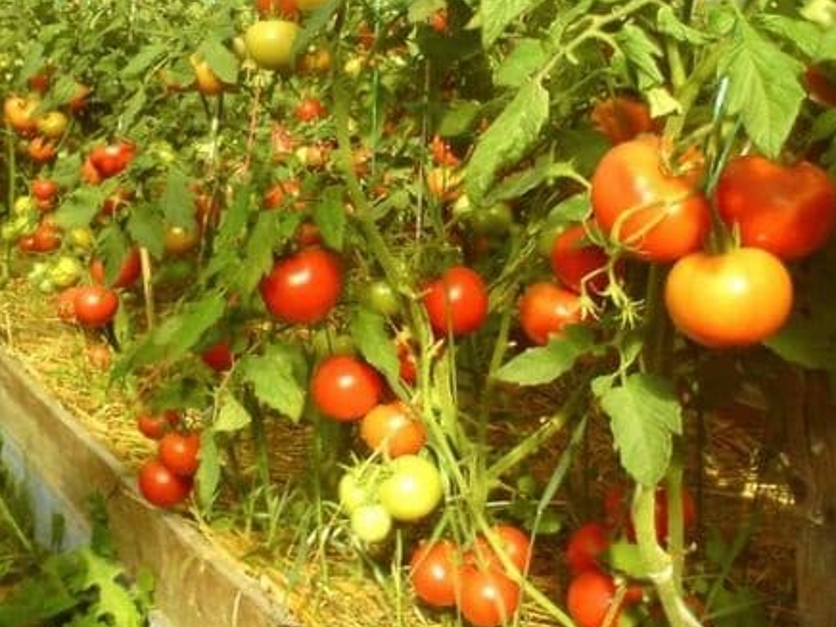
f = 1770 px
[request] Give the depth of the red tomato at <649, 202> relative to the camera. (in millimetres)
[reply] 1135
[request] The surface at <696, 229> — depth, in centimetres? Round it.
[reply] 114
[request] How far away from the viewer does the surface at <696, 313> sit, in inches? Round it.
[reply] 44
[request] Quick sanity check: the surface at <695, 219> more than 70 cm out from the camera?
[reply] yes
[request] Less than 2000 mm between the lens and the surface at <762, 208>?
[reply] yes
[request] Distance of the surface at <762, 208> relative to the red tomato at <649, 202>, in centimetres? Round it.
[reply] 7
